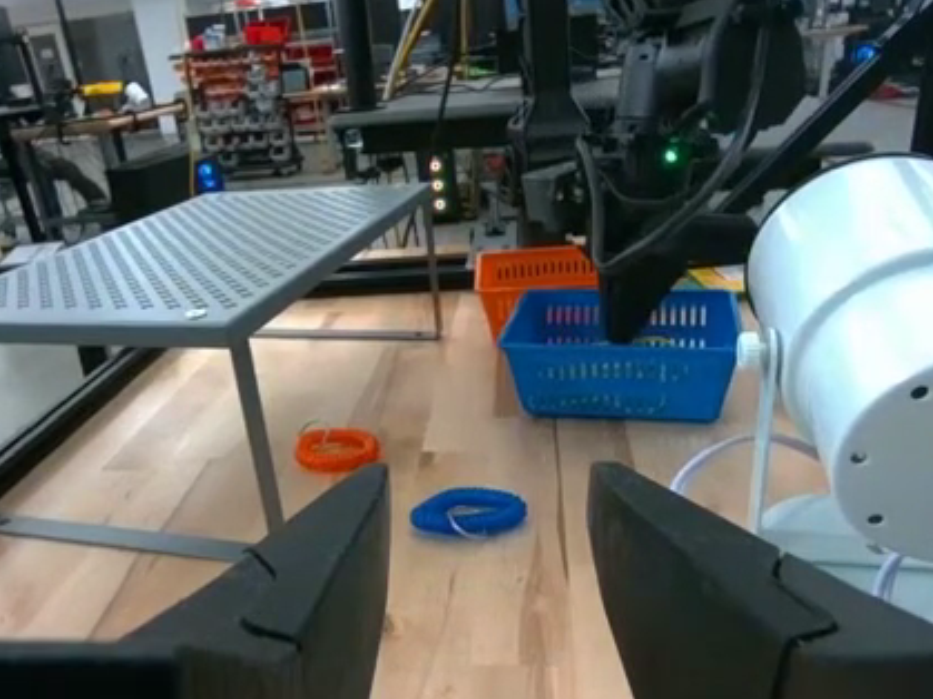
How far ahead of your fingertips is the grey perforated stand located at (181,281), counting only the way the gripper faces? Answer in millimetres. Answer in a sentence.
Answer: Counting only the direction the gripper points, the grey perforated stand located at (181,281) is ahead of the jaw tips by 289mm.
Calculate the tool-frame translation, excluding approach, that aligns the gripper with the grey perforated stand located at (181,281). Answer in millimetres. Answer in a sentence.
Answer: The sideways and vertical offset from the gripper's axis to the grey perforated stand located at (181,281) is 146mm to the left and 37mm down.
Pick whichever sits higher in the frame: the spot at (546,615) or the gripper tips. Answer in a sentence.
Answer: In the frame, the gripper tips appear higher than the spot at (546,615).
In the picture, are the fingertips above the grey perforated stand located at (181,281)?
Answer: No.
